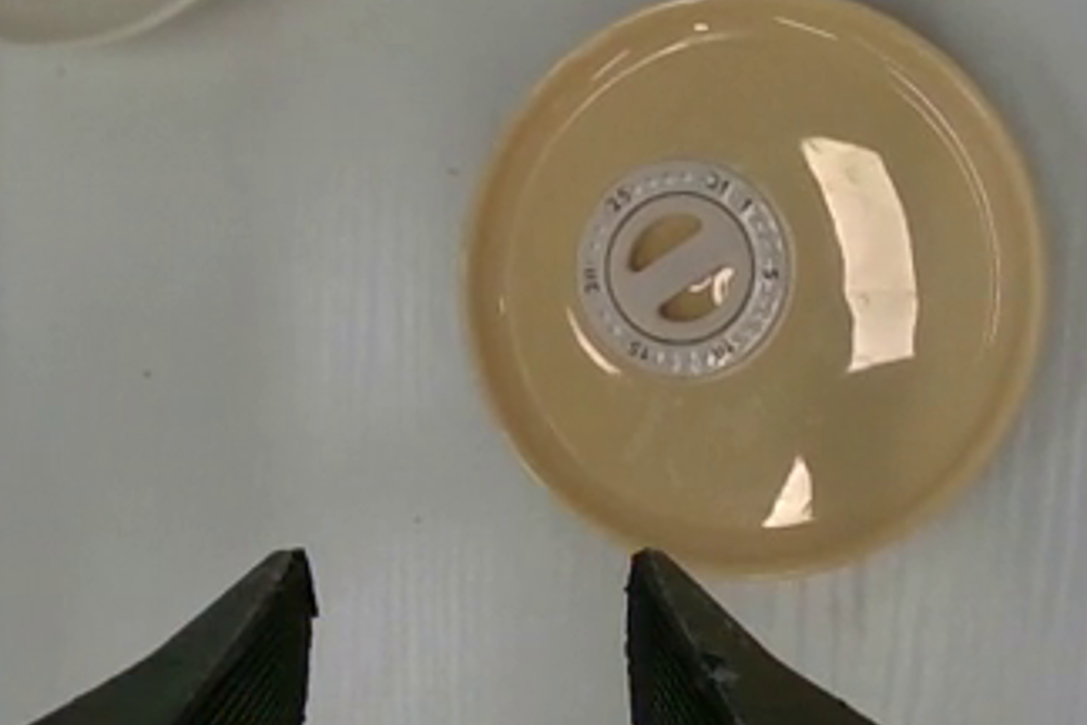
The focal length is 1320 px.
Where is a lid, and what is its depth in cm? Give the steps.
Location: (756, 270)
Endpoints: (468, 278), (1041, 278)
Apparent span = 1041 - 468 = 573 px
True span ≈ 11.3 cm
Distance = focal length * true span / apparent span = 1320 * 11.3 / 573 = 26.0 cm
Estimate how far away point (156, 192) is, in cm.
33.2
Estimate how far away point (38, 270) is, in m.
0.352
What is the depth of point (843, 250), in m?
0.249
